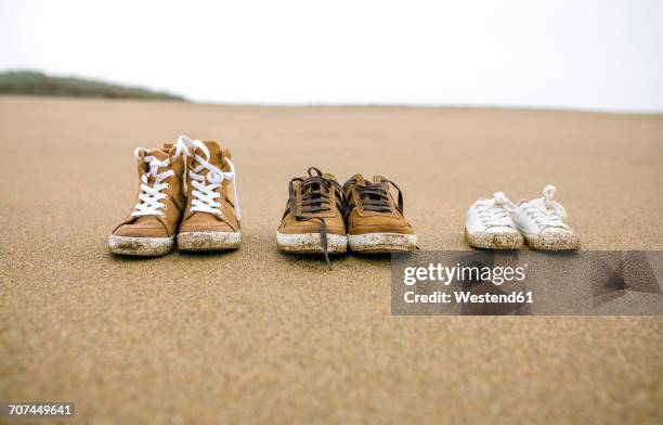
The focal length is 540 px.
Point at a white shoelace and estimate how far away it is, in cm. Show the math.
Position in the image: (208, 180)
Edges: (185, 136), (237, 220)
Size in pixels = √((237 - 185)² + (220 - 136)²) = 99 px
Physical size ≈ 14.5 cm
Distance = focal length × physical size / size in pixels = 540 × 14.5 / 99 = 79.1 cm
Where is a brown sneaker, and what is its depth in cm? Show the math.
Position in the image: (209, 200)
Edges: (208, 141), (211, 249)
Size in pixels = √((211 - 208)² + (249 - 141)²) = 108 px
Physical size ≈ 15.8 cm
Distance = focal length × physical size / size in pixels = 540 × 15.8 / 108 = 79.0 cm
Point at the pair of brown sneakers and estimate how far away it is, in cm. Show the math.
Position in the image: (343, 216)
Edges: (285, 213), (406, 220)
Size in pixels = √((406 - 285)² + (220 - 213)²) = 121 px
Physical size ≈ 16.8 cm
Distance = focal length × physical size / size in pixels = 540 × 16.8 / 121 = 75.0 cm
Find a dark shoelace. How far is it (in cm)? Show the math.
Position in the image: (314, 202)
Edges: (309, 167), (329, 268)
Size in pixels = √((329 - 309)² + (268 - 167)²) = 103 px
Physical size ≈ 14.9 cm
Distance = focal length × physical size / size in pixels = 540 × 14.9 / 103 = 78.1 cm
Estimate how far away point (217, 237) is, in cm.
73.9
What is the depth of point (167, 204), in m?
0.770
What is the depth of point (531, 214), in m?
0.825
